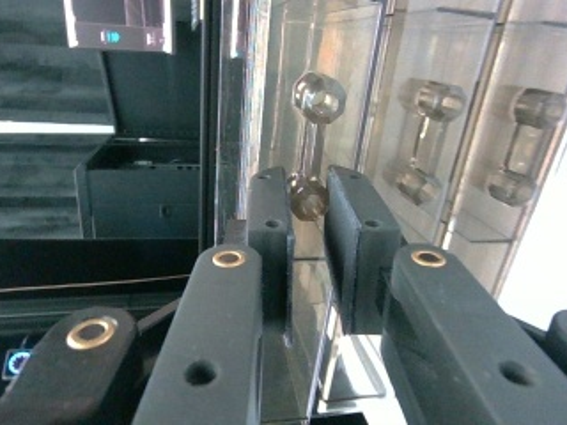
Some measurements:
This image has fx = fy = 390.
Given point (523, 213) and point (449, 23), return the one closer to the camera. Point (449, 23), by the look of it.
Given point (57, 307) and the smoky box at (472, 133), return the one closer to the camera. The smoky box at (472, 133), by the look of it.
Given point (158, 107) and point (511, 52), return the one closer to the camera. Point (511, 52), by the look of it.
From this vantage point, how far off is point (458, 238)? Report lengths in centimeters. Looks like 12.9cm.
